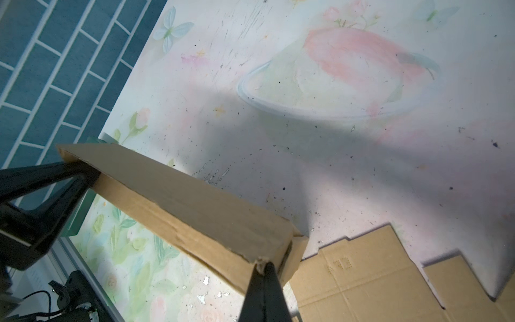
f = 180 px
side offset the cardboard at (362, 282)	11.5 centimeters right
depth at the cardboard at (362, 282)	20.5 centimeters
